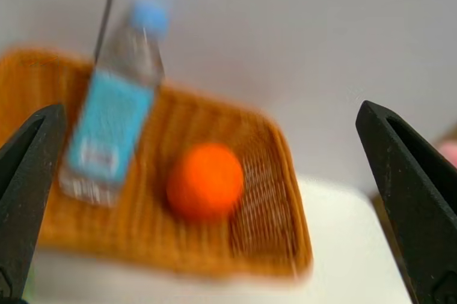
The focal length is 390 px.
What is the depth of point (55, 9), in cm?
36.6
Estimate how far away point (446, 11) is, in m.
0.37
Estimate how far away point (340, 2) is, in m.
0.36
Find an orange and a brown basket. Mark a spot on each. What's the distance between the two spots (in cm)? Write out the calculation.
Orange: at (206, 175), depth: about 36.2 cm
Brown basket: at (257, 244), depth: about 37.4 cm
Offset across the image: about 8.4 cm
Depth offset = 37.4 - 36.2 = 1.2 cm
Total distance = sqrt(offset across the image^2 + depth offset^2) = sqrt(8.4^2 + 1.2^2) = 8.5 cm
